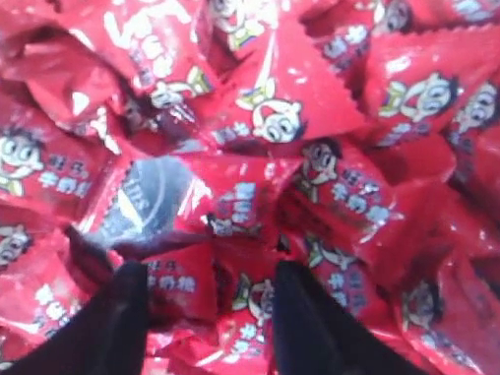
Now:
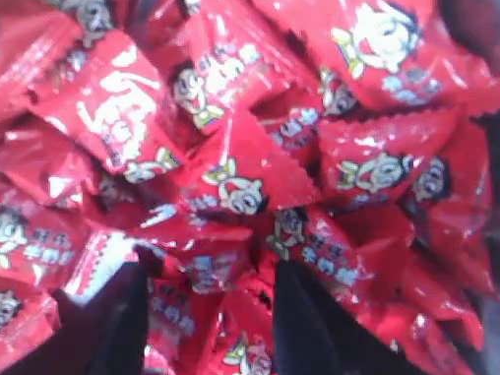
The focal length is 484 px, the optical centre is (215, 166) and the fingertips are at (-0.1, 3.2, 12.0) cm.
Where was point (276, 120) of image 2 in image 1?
[319, 39]
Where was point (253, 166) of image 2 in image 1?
[294, 86]
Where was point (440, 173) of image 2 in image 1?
[491, 99]
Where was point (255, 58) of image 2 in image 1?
out of view
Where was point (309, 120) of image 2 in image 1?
[357, 38]
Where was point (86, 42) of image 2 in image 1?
out of view
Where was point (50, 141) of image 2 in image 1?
[74, 55]
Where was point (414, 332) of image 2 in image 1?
[447, 270]
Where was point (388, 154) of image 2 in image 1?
[440, 74]
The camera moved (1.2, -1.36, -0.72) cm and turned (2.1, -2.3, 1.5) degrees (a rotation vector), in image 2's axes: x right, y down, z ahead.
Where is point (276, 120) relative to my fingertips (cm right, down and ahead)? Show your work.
Same point in image 1: (319, 39)
Lens distortion: small
Corrected for the turn = (319, 39) rotated by (-2.1, 2.3, -1.5) degrees = (335, 54)
Disparity in y = 54 - 120 = -66 px
Pixels from centre = 54 - 166 = -112 px
Depth = (focal length * move down - pixels from centre * move ahead) / disparity = (484 * (-1.36) - (-112) * (-0.72)) / (-66) = (-658.24 - 80.64) / (-66) = -738.88 / (-66) = 11.2 cm
Right of the camera = (x - centre x) * depth / focal length = (276 - 215) * 11.2 / 484 = 1.4 cm
Down from the camera = (y - centre y) * depth / focal length = (120 - 166) * 11.2 / 484 = -1.1 cm
From the fingertips = (right, down, depth) - fingertips = (1.4, -1.1, 11.2) - (-0.1, 3.2, 12.0) = (1.5, -4.3, -0.8) cm
Would closing now pinch that exact spot? no
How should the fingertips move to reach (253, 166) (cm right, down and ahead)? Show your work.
Same point in image 1: (294, 86)
Lens distortion: small
Corrected for the turn = (294, 86) rotated by (-2.1, 2.3, -1.5) degrees = (312, 101)
Disparity in y = 101 - 166 = -65 px
Pixels from centre = 101 - 166 = -65 px
Depth = (focal length * move down - pixels from centre * move ahead) / disparity = (484 * (-1.36) - (-65) * (-0.72)) / (-65) = (-658.24 - 46.8) / (-65) = -705.04 / (-65) = 10.8 cm
Right of the camera = (x - centre x) * depth / focal length = (253 - 215) * 10.8 / 484 = 0.8 cm
Down from the camera = (y - centre y) * depth / focal length = (166 - 166) * 10.8 / 484 = 0.0 cm
From the fingertips = (right, down, depth) - fingertips = (0.8, 0.0, 10.8) - (-0.1, 3.2, 12.0) = (0.9, -3.2, -1.2) cm
Would closing now pinch that exact spot? no
